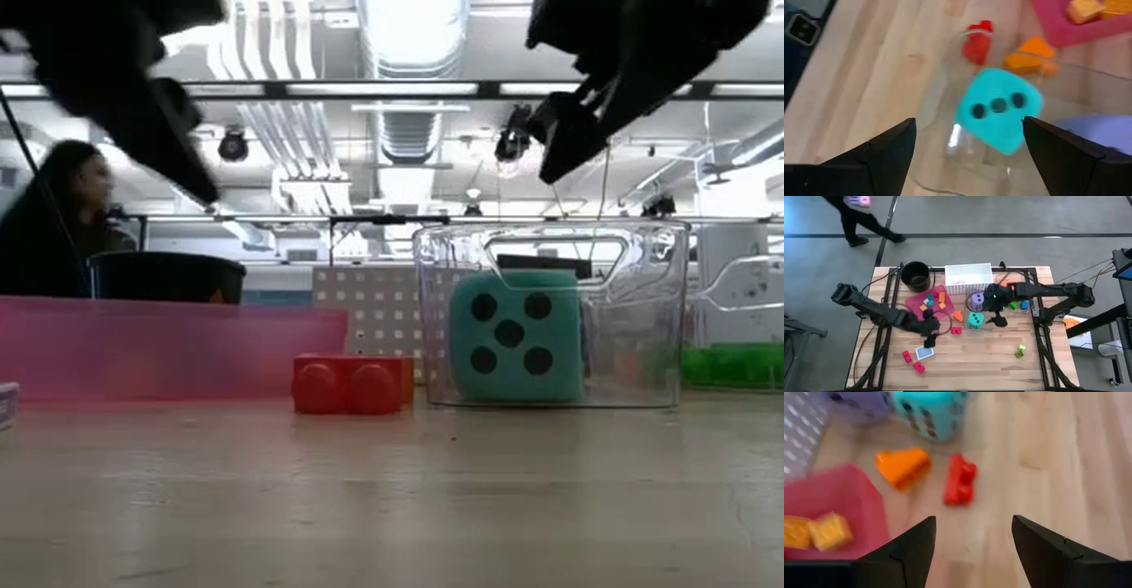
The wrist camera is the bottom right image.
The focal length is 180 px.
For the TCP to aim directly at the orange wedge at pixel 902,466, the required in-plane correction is three inches left and zero inches up.
